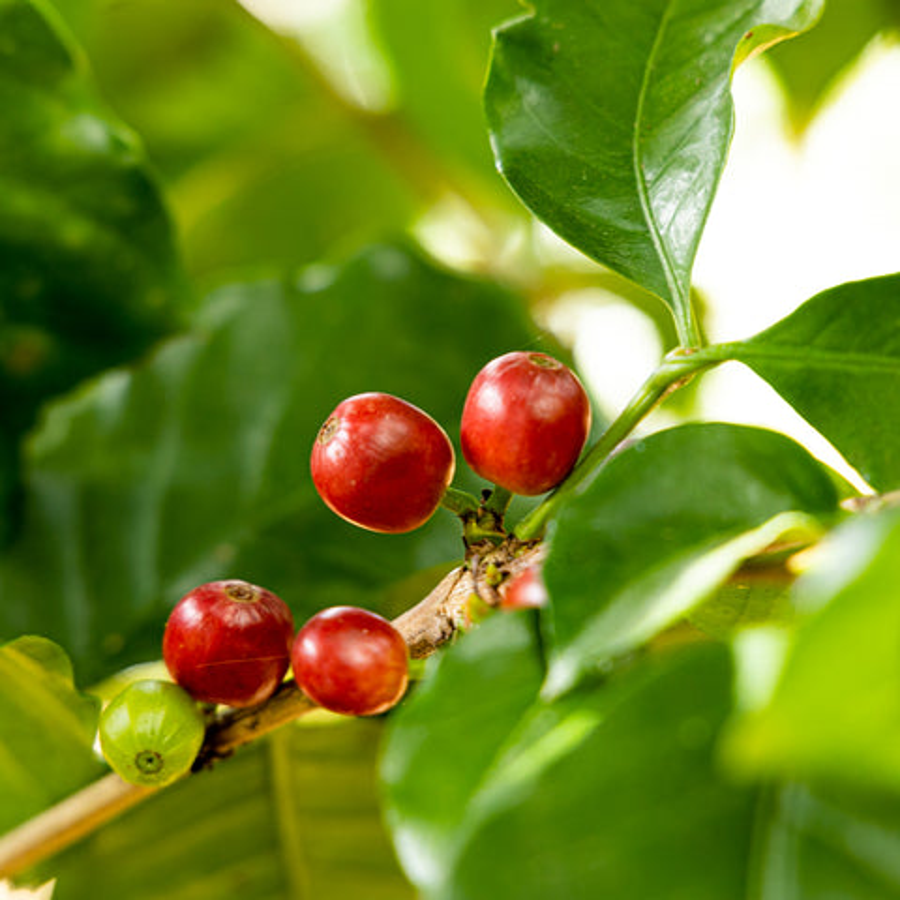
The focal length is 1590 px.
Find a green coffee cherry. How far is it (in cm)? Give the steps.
Position in the image: (150, 732)
Edge pixels: (122, 777), (179, 687)
Apparent size = sqrt((179 - 122)^2 + (777 - 687)^2) = 107 px
Actual size: about 1.1 cm
Distance = focal length * actual size / apparent size = 1590 * 1.1 / 107 = 16.3 cm
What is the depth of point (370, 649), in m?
0.153
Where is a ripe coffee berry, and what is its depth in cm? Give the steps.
Position in the image: (525, 422)
Edge pixels: (514, 492), (535, 353)
Apparent size = sqrt((535 - 514)^2 + (492 - 353)^2) = 141 px
Actual size: about 1.4 cm
Distance = focal length * actual size / apparent size = 1590 * 1.4 / 141 = 15.8 cm
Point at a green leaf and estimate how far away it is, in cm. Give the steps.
Position in the image: (668, 537)
Edge pixels: (548, 627), (792, 443)
Apparent size = sqrt((792 - 548)^2 + (627 - 443)^2) = 306 px
Actual size: about 2.7 cm
Distance = focal length * actual size / apparent size = 1590 * 2.7 / 306 = 14.0 cm
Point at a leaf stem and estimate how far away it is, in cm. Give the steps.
Position in the image: (621, 430)
Edge pixels: (518, 537), (705, 347)
Apparent size = sqrt((705 - 518)^2 + (537 - 347)^2) = 267 px
Actual size: about 2.7 cm
Distance = focal length * actual size / apparent size = 1590 * 2.7 / 267 = 16.1 cm
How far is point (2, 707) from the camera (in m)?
0.189
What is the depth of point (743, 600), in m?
0.154
